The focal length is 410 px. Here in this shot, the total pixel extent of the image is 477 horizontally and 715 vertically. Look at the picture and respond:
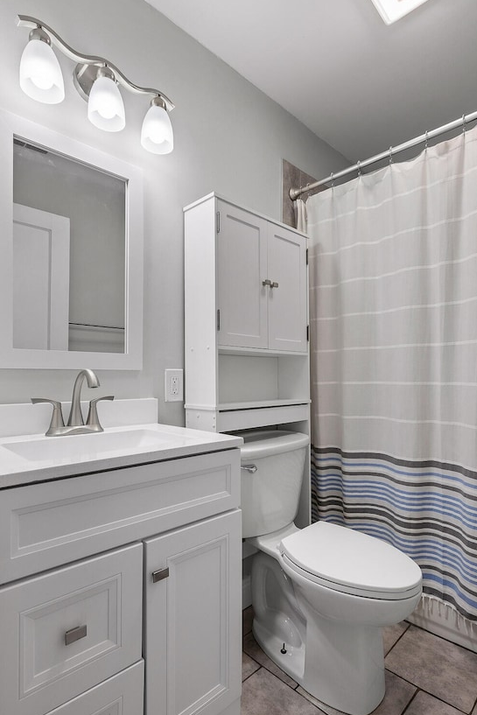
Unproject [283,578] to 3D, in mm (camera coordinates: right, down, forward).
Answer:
(168, 835, 1486)

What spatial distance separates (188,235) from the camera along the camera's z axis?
1.61 m

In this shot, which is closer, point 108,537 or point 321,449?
point 108,537

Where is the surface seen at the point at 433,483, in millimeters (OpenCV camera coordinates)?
(783, 506, 1578)

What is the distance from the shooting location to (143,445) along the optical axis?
4.19ft

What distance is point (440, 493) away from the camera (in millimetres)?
1552

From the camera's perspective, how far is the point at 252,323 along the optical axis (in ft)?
5.36

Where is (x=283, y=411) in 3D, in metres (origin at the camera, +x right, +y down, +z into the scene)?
(0.19, 0.24, 1.75)

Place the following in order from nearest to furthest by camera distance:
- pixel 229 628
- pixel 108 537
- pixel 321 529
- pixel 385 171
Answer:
pixel 108 537 < pixel 229 628 < pixel 321 529 < pixel 385 171

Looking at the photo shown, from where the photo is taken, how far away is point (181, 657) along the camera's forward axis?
0.95 metres

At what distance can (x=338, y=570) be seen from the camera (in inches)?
47.1

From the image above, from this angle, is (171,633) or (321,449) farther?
(321,449)

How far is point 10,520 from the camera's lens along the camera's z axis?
712 millimetres

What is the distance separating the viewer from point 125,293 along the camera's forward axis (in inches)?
56.6

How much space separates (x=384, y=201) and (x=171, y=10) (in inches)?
43.3

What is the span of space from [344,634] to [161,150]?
175cm

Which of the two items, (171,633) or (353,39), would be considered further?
(353,39)

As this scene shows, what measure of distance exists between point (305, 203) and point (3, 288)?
4.98 ft

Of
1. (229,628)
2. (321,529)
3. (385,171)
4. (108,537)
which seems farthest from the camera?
(385,171)

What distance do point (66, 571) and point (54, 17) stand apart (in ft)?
5.15

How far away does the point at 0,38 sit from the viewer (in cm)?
119

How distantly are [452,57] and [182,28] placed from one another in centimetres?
115

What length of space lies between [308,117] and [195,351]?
1479 millimetres
